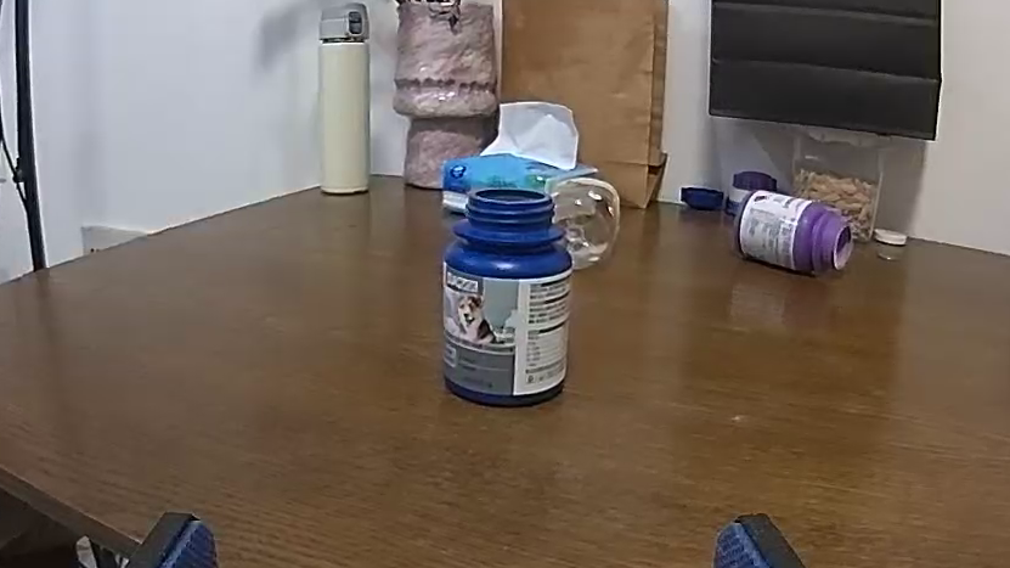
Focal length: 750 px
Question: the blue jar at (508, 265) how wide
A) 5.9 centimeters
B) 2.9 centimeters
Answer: A) 5.9 centimeters

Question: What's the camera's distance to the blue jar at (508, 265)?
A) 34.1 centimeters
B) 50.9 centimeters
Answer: A) 34.1 centimeters

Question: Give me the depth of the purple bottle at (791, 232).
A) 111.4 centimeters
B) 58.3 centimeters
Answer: B) 58.3 centimeters

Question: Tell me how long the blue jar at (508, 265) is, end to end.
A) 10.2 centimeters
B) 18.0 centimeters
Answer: A) 10.2 centimeters

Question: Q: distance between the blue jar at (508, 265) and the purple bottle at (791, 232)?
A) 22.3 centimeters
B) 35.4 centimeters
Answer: B) 35.4 centimeters

